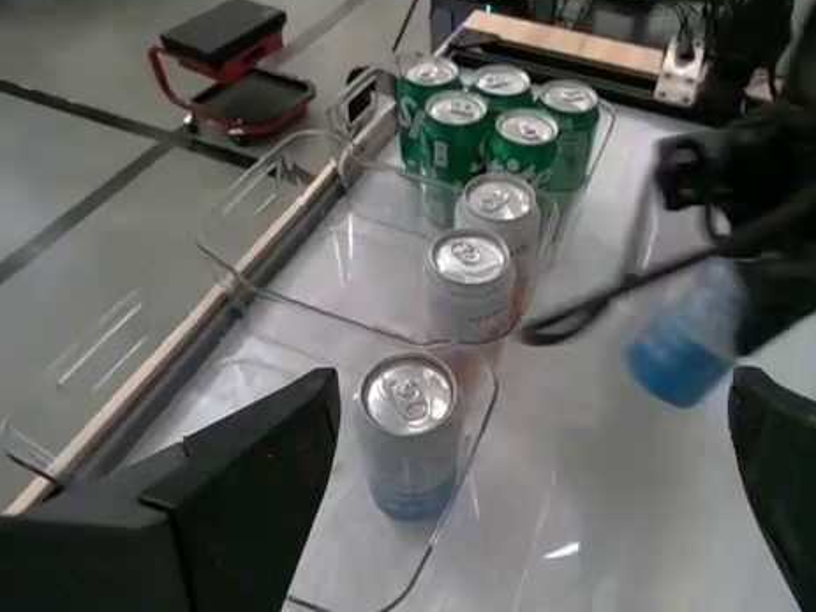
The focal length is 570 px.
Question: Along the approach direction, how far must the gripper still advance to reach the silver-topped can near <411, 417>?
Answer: 18.0 cm

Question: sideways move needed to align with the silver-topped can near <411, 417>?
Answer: 5.1 cm left

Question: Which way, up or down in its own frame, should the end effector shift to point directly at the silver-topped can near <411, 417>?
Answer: down

